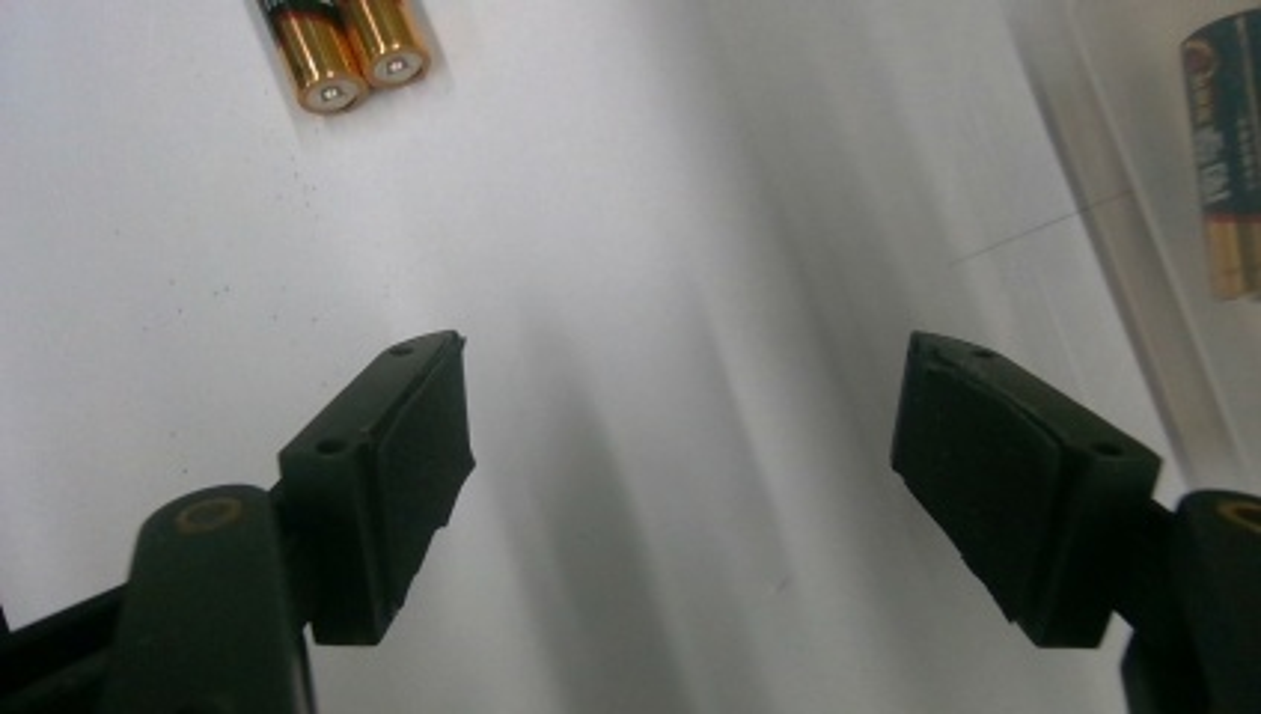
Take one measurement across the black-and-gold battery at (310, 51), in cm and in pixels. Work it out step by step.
Actual span ~ 1.3 cm
Endpoints: (282, 62), (343, 39)
Span in pixels = sqrt((343 - 282)**2 + (62 - 39)**2) = 65 px
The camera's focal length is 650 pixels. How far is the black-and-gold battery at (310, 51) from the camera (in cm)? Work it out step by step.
Distance = focal length * actual span / span in pixels = 650 * 1.3 / 65 = 13.0 cm
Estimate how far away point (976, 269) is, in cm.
14.3
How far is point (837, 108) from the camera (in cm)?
14.4
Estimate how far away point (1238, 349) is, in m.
0.145
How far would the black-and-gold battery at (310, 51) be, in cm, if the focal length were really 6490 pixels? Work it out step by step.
Distance = focal length * actual span / span in pixels = 6490 * 1.3 / 65 = 129.8 cm
